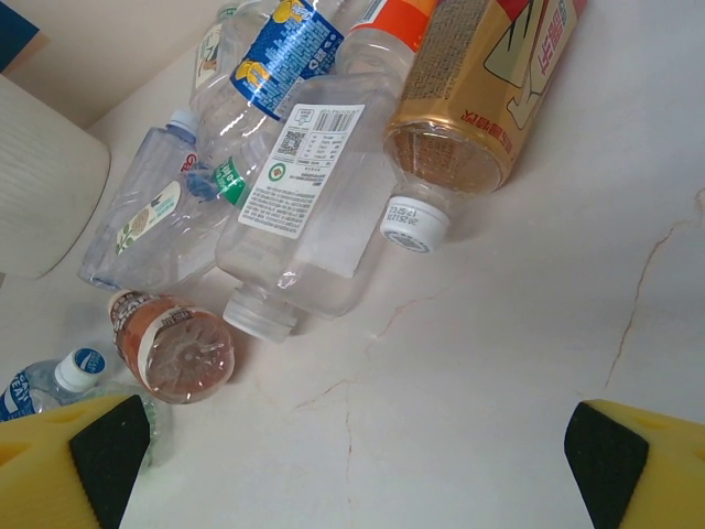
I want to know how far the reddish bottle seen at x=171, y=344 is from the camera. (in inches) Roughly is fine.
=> 10 in
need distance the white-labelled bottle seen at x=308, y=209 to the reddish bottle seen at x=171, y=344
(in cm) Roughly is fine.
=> 11 cm
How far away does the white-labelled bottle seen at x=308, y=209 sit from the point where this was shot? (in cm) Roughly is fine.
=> 23 cm
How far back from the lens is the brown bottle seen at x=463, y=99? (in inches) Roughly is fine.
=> 7 in
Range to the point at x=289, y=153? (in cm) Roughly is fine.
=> 26 cm
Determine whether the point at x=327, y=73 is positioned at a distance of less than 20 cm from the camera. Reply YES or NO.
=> NO
